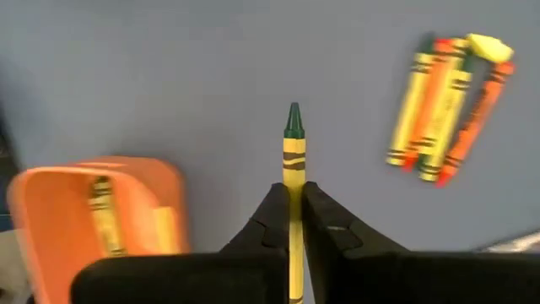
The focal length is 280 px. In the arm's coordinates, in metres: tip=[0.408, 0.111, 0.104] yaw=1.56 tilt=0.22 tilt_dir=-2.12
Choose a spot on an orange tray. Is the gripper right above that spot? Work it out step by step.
Orange tray: pixel (49, 189)
Where the gripper would land: (310, 142)
Offset right in the picture ≈ -0.189 m
Offset up in the picture ≈ -0.033 m
Picture right, in the arm's axes = (cos(yaw), sin(yaw)) = (cos(1.56), sin(1.56)) = (0.011, 1.000)
Picture up, in the arm's axes = (-sin(yaw), cos(yaw)) = (-1.000, 0.011)
Move = offset right · picture right + offset up · picture up = -0.189 · (0.011, 1.000) + (-0.033) · (-1.000, 0.011) = (0.031, -0.189) m
New position = tip + move = (0.408, 0.111) + (0.031, -0.189) = (0.439, -0.078) m
Length of the move = √(0.031² + (-0.189)²) = 0.192 m
Lined up (within 0.02 m)? 0.192 ≥ 0.02, so no
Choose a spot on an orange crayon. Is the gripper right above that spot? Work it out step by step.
Orange crayon: pixel (441, 67)
Where the gripper would land: (310, 142)
Offset right in the picture ≈ 0.083 m
Offset up in the picture ≈ 0.054 m
Picture right, in the arm's axes = (cos(yaw), sin(yaw)) = (cos(1.56), sin(1.56)) = (0.011, 1.000)
Picture up, in the arm's axes = (-sin(yaw), cos(yaw)) = (-1.000, 0.011)
Move = offset right · picture right + offset up · picture up = 0.083 · (0.011, 1.000) + 0.054 · (-1.000, 0.011) = (-0.053, 0.084) m
New position = tip + move = (0.408, 0.111) + (-0.053, 0.084) = (0.355, 0.195) m
Length of the move = √((-0.053)² + 0.084²) = 0.099 m
Lined up (within 0.02 m)? 0.099 ≥ 0.02, so no
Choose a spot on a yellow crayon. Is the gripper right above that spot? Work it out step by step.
Yellow crayon: pixel (99, 202)
Where the gripper would land: (310, 142)
Offset right in the picture ≈ -0.177 m
Offset up in the picture ≈ -0.056 m
Picture right, in the arm's axes = (cos(yaw), sin(yaw)) = (cos(1.56), sin(1.56)) = (0.011, 1.000)
Picture up, in the arm's axes = (-sin(yaw), cos(yaw)) = (-1.000, 0.011)
Move = offset right · picture right + offset up · picture up = -0.177 · (0.011, 1.000) + (-0.056) · (-1.000, 0.011) = (0.054, -0.178) m
New position = tip + move = (0.408, 0.111) + (0.054, -0.178) = (0.462, -0.067) m
Length of the move = √(0.054² + (-0.178)²) = 0.186 m
Lined up (within 0.02 m)? 0.186 ≥ 0.02, so no
